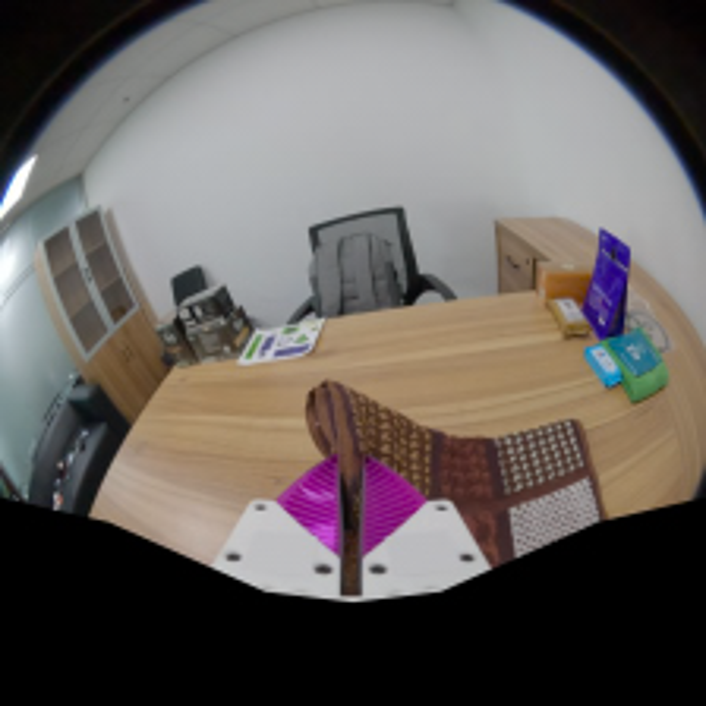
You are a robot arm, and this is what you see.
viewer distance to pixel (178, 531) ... 28.1 centimetres.
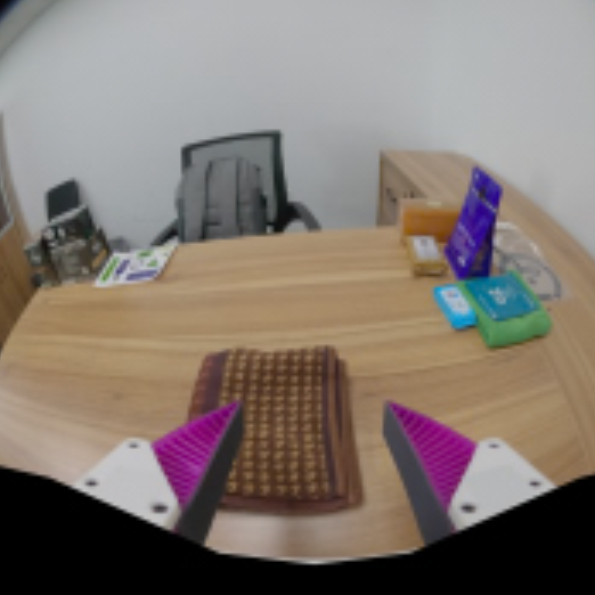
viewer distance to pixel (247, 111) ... 135.7 centimetres.
